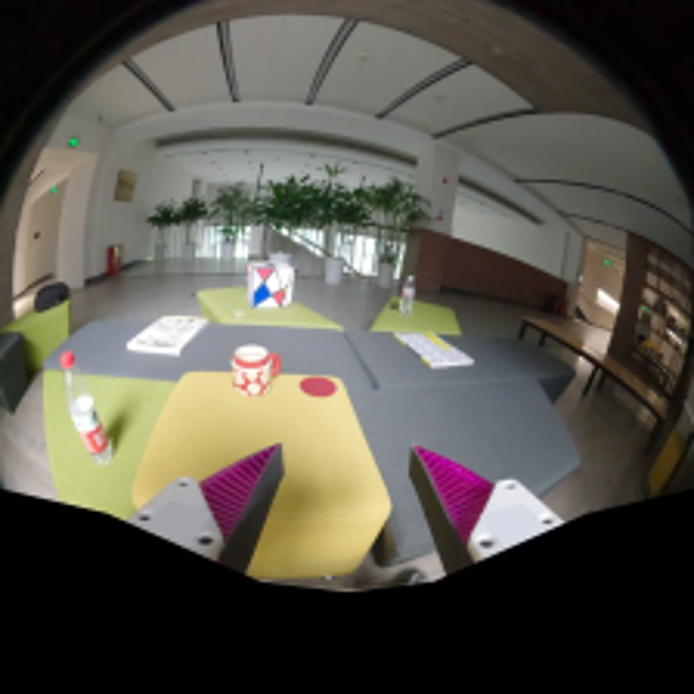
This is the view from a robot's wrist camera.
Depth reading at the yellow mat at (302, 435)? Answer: 0.50 m.
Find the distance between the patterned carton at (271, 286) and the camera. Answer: 1.30 m.
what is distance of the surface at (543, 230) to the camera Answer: 7.27 m.
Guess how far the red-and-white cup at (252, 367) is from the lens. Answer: 0.55 m.
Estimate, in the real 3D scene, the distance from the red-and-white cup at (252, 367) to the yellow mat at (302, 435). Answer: 0.18 m.
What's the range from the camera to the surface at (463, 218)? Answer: 10.47 m.
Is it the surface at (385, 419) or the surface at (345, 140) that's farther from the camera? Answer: The surface at (345, 140).
